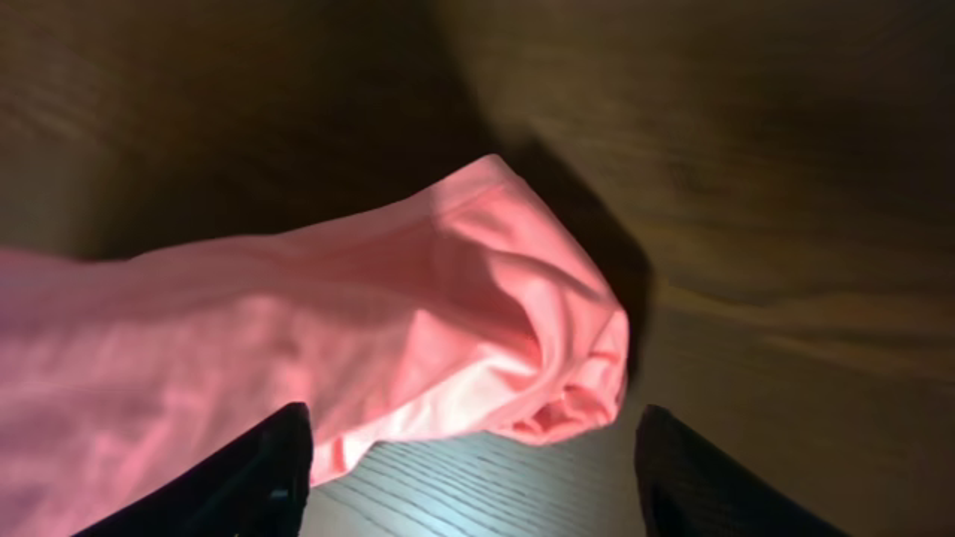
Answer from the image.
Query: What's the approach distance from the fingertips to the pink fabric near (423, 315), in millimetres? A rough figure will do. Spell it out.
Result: One hundred two millimetres.
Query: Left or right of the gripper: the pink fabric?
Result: Left.
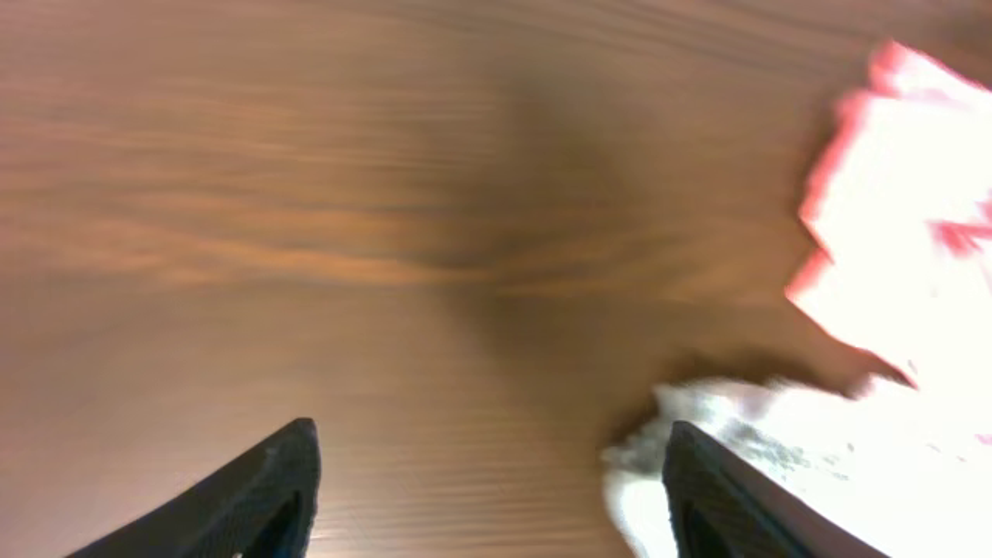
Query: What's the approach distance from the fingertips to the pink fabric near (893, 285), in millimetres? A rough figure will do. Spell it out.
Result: Two hundred fifty-seven millimetres.
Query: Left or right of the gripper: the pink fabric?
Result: Right.
